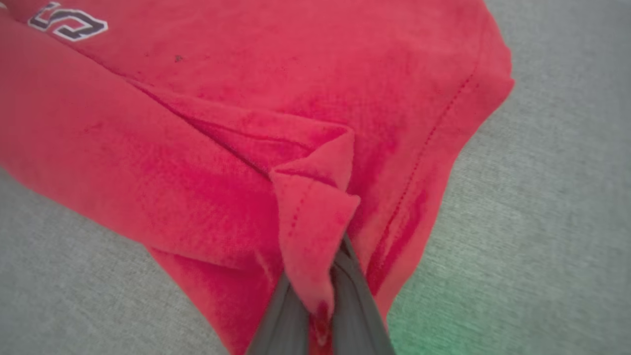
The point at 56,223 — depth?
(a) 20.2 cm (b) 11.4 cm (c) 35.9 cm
(b)
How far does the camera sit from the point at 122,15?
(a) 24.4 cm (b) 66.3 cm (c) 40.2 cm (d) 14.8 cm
(d)
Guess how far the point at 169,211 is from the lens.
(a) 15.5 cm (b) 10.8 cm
(b)
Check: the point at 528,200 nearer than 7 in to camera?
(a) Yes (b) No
(a)
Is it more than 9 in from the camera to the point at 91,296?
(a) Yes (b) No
(b)
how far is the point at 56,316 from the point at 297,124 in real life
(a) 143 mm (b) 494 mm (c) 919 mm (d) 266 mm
(a)
